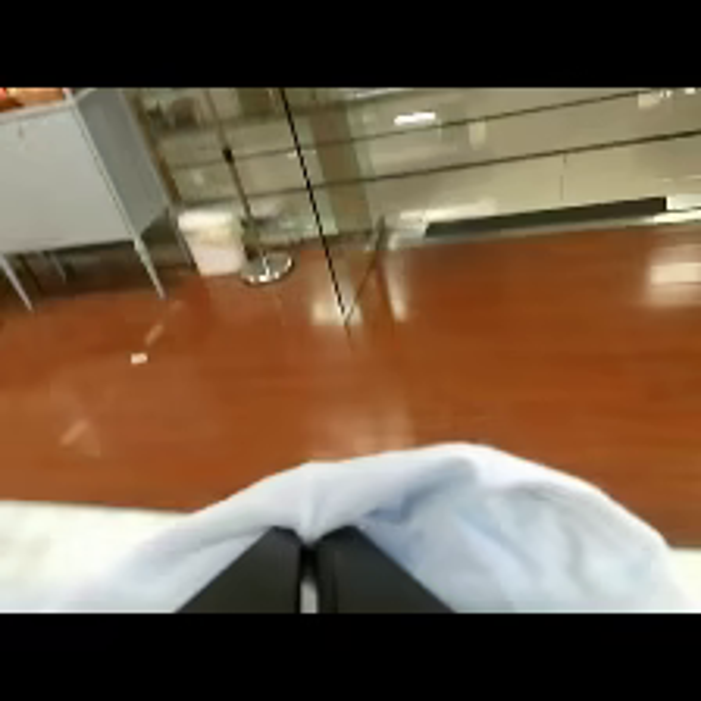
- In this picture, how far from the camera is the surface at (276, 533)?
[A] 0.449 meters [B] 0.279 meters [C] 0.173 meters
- C
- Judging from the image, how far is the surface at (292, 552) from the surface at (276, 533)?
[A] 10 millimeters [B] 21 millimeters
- A
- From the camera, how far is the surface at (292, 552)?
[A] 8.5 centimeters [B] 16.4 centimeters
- B
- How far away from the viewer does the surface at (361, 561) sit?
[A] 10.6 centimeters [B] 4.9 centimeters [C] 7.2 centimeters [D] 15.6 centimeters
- D
